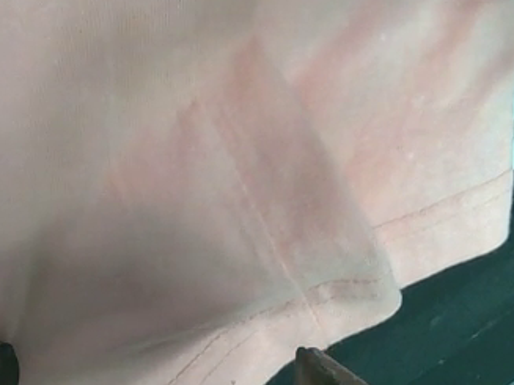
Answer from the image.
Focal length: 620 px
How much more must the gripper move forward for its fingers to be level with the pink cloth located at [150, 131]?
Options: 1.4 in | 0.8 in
1.4 in

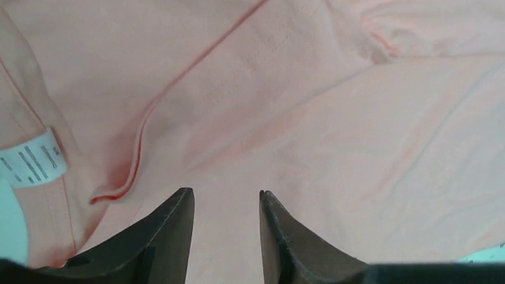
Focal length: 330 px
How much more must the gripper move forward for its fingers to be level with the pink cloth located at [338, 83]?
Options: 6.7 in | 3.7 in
3.7 in

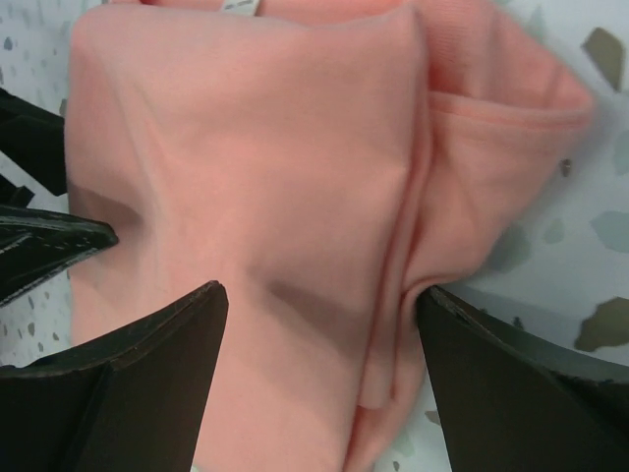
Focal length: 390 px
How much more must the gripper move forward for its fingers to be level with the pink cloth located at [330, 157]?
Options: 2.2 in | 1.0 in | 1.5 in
1.0 in

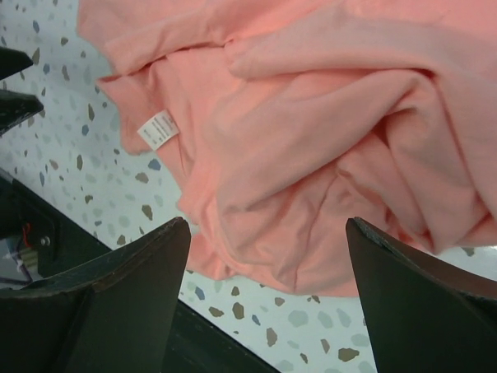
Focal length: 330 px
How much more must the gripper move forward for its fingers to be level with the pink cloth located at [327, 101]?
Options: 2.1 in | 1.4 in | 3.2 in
2.1 in

